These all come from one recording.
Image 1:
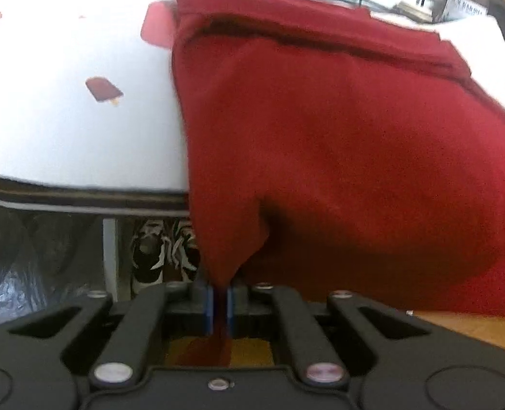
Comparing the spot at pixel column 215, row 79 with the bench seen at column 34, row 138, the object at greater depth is the spot at pixel column 215, row 79.
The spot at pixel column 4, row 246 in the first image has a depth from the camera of 55.7 cm.
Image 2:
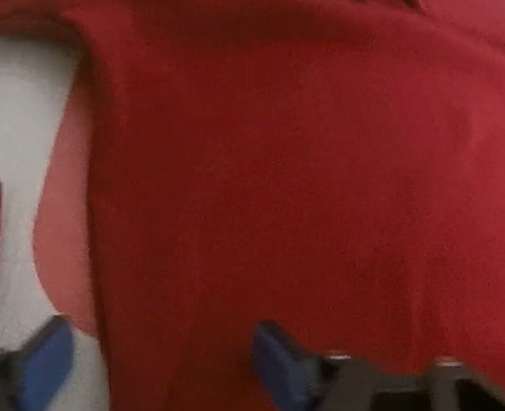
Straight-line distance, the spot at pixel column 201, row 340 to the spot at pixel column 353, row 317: 5.8 cm.
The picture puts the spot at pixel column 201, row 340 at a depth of 15.7 cm.
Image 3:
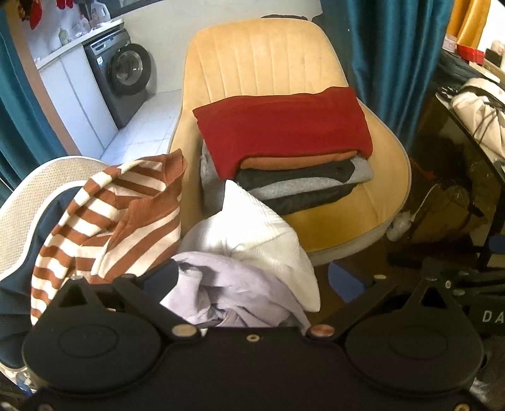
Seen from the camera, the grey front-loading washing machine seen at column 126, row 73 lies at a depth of 161.0 cm.
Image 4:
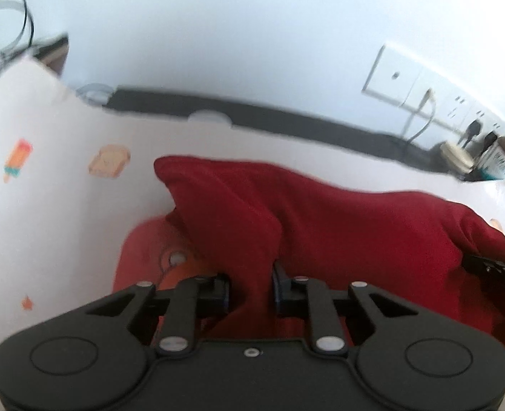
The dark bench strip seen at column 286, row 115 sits 40.3 cm from the camera.
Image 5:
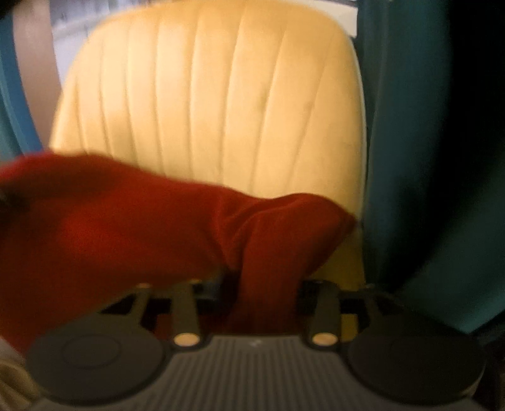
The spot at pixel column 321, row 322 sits 6.7 cm from the camera.
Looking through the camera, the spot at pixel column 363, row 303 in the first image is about 9.5 cm away.
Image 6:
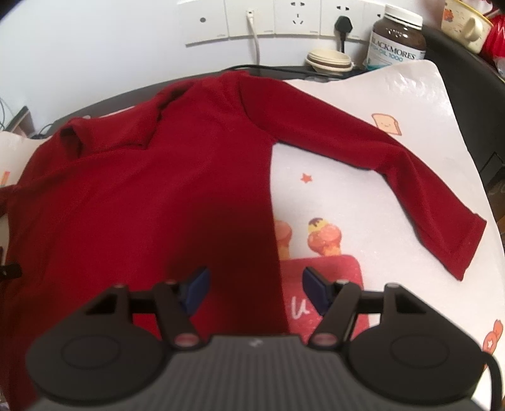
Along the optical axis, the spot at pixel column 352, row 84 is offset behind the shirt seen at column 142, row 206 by 8.8 cm.
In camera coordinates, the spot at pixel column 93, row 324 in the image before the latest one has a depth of 5.7 cm.
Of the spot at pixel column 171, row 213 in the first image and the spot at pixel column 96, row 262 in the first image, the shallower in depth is the spot at pixel column 171, row 213 in the first image.
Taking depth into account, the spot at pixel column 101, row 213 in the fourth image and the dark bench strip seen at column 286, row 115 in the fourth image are 30.7 cm apart.
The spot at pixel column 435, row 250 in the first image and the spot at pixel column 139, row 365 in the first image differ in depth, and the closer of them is the spot at pixel column 139, row 365 in the first image.
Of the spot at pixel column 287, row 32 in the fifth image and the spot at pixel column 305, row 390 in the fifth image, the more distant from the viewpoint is the spot at pixel column 287, row 32 in the fifth image.
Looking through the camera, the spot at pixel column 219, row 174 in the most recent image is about 23.9 cm away.
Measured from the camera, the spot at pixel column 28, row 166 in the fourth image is 20.7 cm away.
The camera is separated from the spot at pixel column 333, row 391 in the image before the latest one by 4.0 cm.
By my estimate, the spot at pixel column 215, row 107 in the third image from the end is 36.8 cm from the camera.
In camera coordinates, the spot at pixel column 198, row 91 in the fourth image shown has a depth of 39.6 cm.
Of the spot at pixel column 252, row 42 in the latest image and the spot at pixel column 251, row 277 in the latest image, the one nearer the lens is the spot at pixel column 251, row 277 in the latest image.
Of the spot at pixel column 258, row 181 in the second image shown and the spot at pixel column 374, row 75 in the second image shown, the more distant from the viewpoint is the spot at pixel column 374, row 75 in the second image shown.
